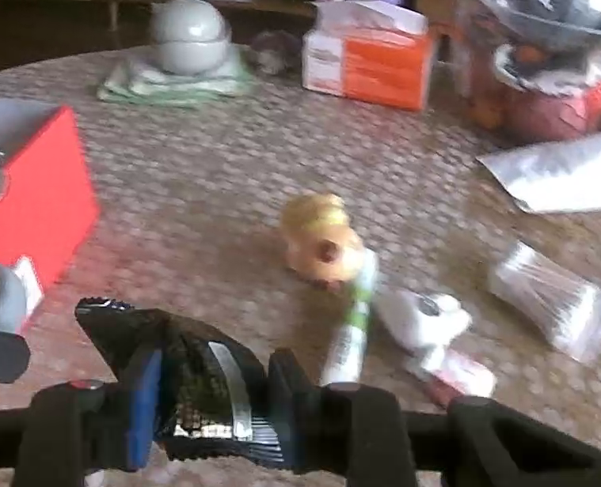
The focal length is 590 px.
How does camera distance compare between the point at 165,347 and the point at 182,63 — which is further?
the point at 182,63

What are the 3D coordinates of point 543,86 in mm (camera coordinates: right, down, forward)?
(232, -143, 509)

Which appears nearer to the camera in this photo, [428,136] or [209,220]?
[209,220]

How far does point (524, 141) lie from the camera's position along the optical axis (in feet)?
1.823

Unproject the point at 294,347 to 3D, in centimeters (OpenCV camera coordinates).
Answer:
(-0.3, 6.7, 37.6)

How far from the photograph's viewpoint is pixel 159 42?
2.035ft

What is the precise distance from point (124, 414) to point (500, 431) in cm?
6.2

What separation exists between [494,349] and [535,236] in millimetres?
131

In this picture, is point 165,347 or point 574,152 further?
point 574,152

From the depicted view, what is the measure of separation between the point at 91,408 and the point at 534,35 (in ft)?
1.769

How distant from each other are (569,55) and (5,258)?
0.507 metres

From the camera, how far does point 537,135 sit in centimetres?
54.2

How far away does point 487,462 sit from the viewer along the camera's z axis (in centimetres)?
7.3

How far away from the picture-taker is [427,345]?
35.0 centimetres

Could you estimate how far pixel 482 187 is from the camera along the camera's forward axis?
1.674 ft

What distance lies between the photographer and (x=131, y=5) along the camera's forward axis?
2.088 m

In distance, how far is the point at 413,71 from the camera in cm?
57.6

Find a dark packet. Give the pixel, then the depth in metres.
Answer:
[199, 378], 0.129 metres
